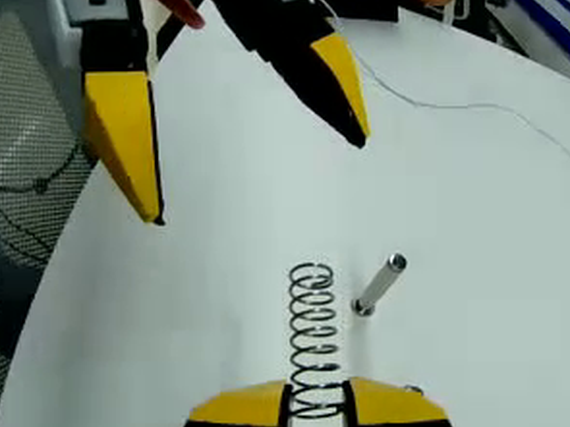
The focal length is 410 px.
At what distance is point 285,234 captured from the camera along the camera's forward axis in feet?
0.98

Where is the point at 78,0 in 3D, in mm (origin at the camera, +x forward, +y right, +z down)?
(112, -72, -70)

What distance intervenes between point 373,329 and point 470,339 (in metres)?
0.08

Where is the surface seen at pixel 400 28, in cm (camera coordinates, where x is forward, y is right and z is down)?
(64.3, 20.1, -32.7)

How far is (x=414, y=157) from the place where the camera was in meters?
0.40

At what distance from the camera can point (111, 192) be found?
28.7 cm

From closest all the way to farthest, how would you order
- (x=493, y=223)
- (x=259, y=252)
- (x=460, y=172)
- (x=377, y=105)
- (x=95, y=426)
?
(x=95, y=426), (x=259, y=252), (x=493, y=223), (x=460, y=172), (x=377, y=105)

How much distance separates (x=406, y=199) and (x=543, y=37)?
3576 mm

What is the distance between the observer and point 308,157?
1.183 ft

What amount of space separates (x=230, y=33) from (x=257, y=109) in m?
0.16

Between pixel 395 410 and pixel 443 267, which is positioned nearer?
pixel 395 410

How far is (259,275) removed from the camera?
27.3 centimetres

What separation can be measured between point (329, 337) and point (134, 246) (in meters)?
0.14

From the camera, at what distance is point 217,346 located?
0.768 feet

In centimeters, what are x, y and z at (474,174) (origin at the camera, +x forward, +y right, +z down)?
(40.5, 20.4, -4.0)

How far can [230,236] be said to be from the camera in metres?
0.29

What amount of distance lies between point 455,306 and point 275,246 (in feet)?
0.48

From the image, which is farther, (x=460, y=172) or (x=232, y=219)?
(x=460, y=172)

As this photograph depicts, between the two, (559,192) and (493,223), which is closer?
(493,223)

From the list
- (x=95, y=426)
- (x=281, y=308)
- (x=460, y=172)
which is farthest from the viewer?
(x=460, y=172)

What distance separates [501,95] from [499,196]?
27.3cm

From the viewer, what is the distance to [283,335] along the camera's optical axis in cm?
24.8

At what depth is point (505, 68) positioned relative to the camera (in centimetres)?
66.0
